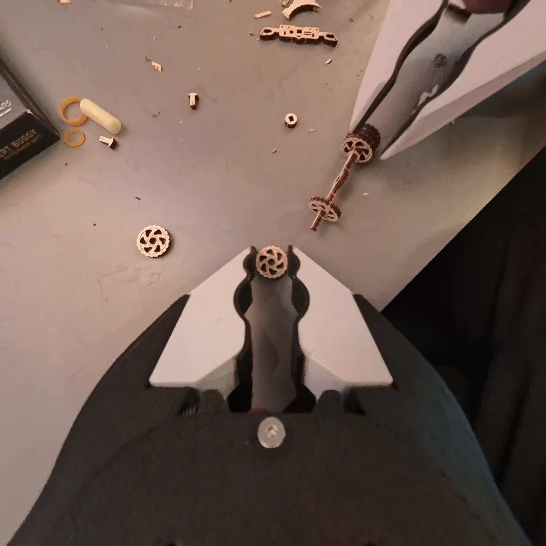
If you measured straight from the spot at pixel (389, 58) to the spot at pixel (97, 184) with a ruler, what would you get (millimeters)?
187 millimeters
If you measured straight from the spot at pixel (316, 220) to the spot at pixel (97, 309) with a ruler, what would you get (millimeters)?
154 millimeters
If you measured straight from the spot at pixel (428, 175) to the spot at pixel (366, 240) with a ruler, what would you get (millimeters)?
65 millimeters
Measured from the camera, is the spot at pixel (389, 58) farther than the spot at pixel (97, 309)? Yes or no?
no
